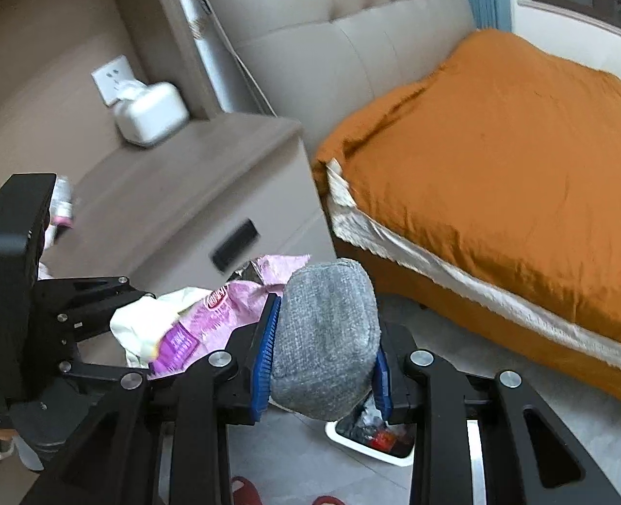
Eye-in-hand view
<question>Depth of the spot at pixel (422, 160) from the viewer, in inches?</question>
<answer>25.5 in.</answer>
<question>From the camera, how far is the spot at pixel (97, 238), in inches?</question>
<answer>12.7 in.</answer>
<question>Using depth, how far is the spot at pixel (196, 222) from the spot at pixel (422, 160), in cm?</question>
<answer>54.6 cm.</answer>
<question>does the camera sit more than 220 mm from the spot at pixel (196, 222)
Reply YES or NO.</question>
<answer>YES.</answer>
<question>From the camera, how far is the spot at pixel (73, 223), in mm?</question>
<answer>371 mm.</answer>
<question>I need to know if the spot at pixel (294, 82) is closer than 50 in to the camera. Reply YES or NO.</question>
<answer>YES.</answer>
